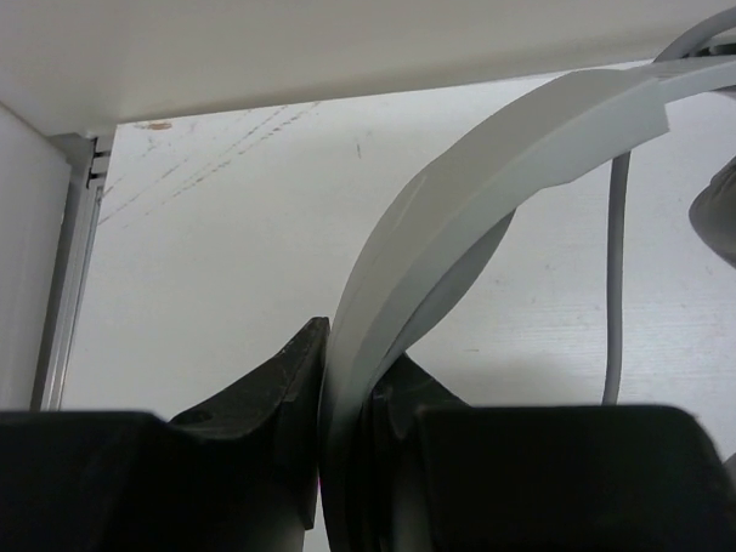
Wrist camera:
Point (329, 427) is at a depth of 3.7 in.
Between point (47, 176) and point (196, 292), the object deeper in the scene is point (47, 176).
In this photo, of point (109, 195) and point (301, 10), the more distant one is point (109, 195).
